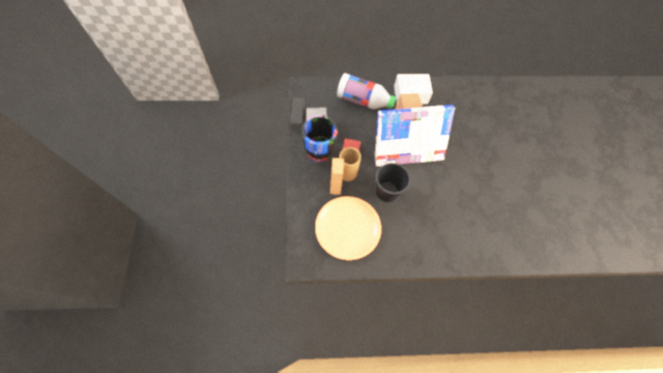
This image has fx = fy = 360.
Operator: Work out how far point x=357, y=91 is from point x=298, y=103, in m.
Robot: About 0.152 m
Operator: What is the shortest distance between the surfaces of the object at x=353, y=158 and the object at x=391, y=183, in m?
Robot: About 0.045 m
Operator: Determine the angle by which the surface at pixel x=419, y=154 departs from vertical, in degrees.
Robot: About 26°
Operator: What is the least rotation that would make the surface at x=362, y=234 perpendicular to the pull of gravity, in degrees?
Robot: About 0°
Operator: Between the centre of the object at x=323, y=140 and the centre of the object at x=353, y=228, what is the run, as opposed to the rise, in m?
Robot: About 0.206 m
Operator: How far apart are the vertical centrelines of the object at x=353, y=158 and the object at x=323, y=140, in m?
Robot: About 0.086 m
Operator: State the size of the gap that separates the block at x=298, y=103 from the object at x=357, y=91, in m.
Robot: About 0.087 m
